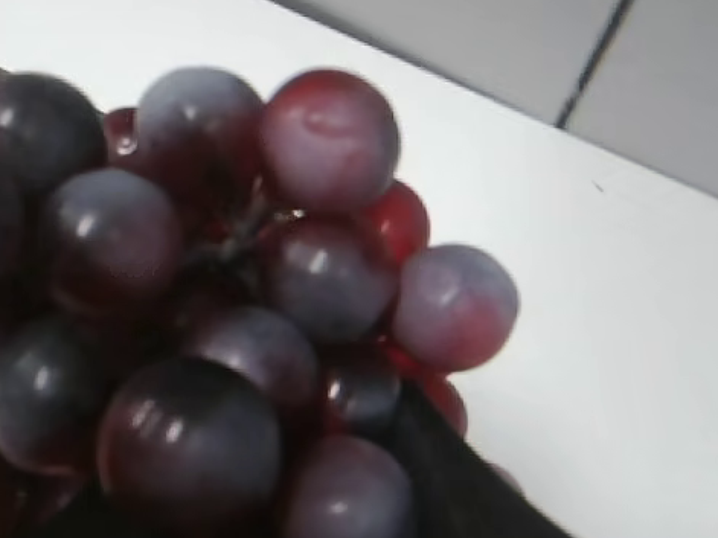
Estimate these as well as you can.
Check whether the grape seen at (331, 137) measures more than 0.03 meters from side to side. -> Nope.
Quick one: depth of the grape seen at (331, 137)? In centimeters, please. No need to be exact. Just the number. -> 10
